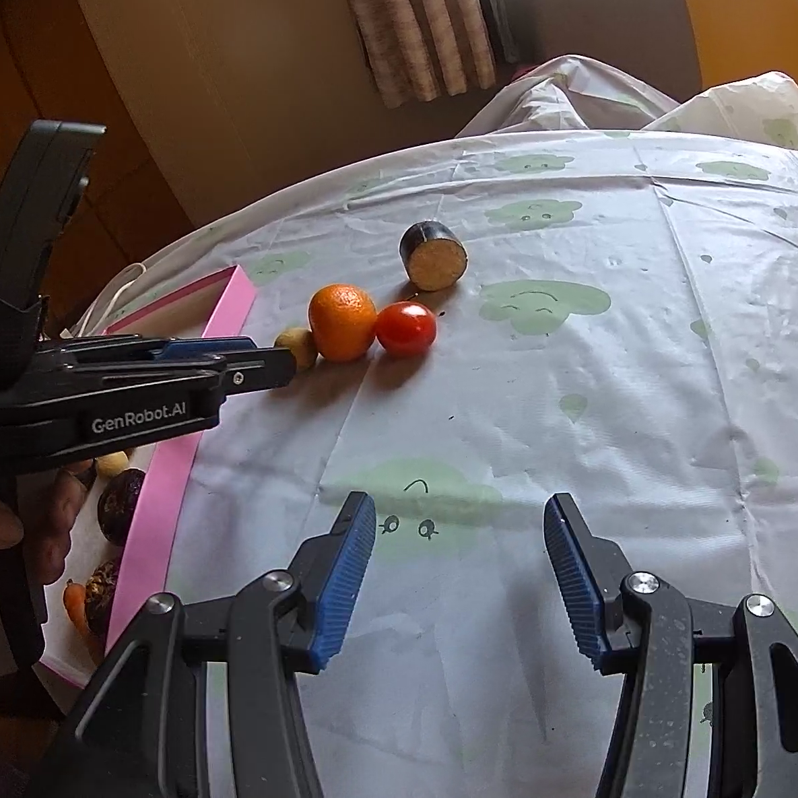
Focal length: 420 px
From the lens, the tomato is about 195 millimetres away.
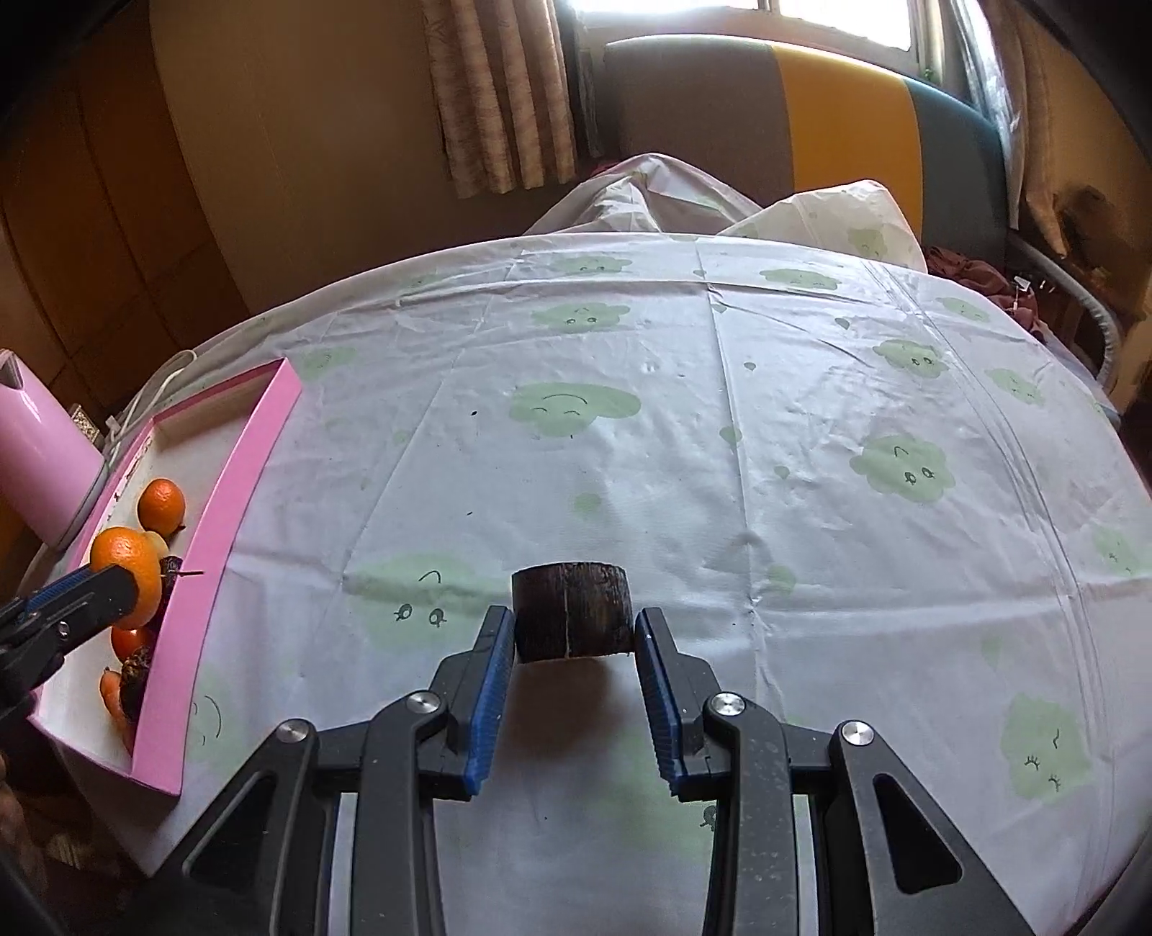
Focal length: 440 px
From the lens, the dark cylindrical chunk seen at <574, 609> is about 117 millimetres away.
